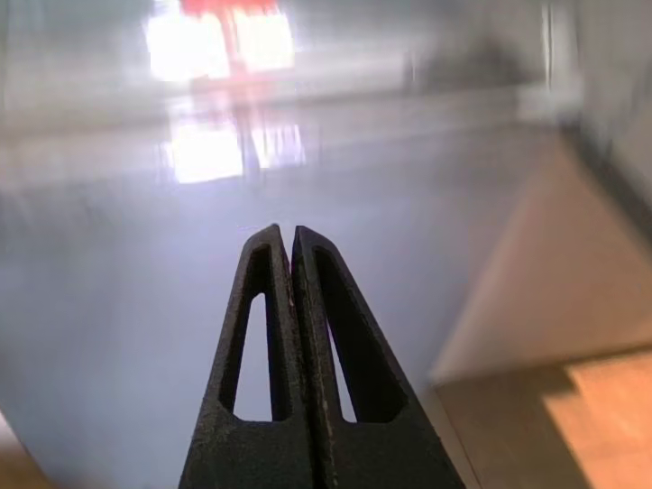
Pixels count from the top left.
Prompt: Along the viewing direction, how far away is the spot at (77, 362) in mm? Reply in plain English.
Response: Maybe 664 mm.

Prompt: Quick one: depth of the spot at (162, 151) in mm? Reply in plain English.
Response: It's about 479 mm away.

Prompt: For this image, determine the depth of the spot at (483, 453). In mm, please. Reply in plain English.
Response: The depth is 1201 mm.

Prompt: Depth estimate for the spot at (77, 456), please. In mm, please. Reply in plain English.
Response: Estimated at 859 mm.

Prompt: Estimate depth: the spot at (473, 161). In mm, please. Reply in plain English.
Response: That's 607 mm.

